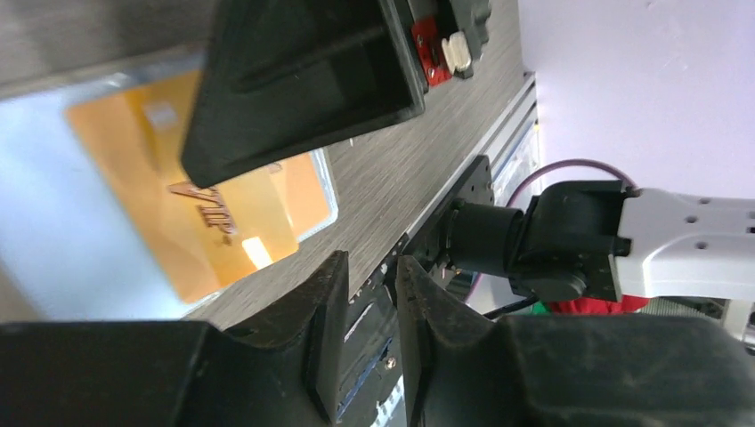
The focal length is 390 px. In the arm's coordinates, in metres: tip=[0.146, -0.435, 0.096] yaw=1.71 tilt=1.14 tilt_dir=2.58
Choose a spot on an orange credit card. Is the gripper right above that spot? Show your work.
Orange credit card: pixel (191, 222)
Going straight down, the gripper lands at: (285, 248)
Gap right in the image ≈ -0.036 m
Gap up in the image ≈ 0.014 m
Image right, in the arm's axes = (cos(yaw), sin(yaw)) = (cos(1.71), sin(1.71)) = (-0.139, 0.990)
Image up, in the arm's axes = (-sin(yaw), cos(yaw)) = (-0.990, -0.139)
Move = gap right × image right + gap up × image up = -0.036 × (-0.139, 0.990) + 0.014 × (-0.990, -0.139) = (-0.009, -0.038) m
Target = tip + move = (0.146, -0.435) + (-0.009, -0.038) = (0.137, -0.473) m
Length of the move = √((-0.009)² + (-0.038)²) = 0.039 m
Lined up (within 0.02 m)? 0.039 ≥ 0.02, so no
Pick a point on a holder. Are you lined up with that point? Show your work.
Holder: pixel (52, 222)
Going straight down, the gripper lands at: (285, 248)
Gap right in the image ≈ -0.077 m
Gap up in the image ≈ 0.018 m
Image right, in the arm's axes = (cos(yaw), sin(yaw)) = (cos(1.71), sin(1.71)) = (-0.139, 0.990)
Image up, in the arm's axes = (-sin(yaw), cos(yaw)) = (-0.990, -0.139)
Move = gap right × image right + gap up × image up = -0.077 × (-0.139, 0.990) + 0.018 × (-0.990, -0.139) = (-0.007, -0.079) m
Target = tip + move = (0.146, -0.435) + (-0.007, -0.079) = (0.139, -0.514) m
Length of the move = √((-0.007)² + (-0.079)²) = 0.079 m
Lined up (within 0.02 m)? 0.079 ≥ 0.02, so no
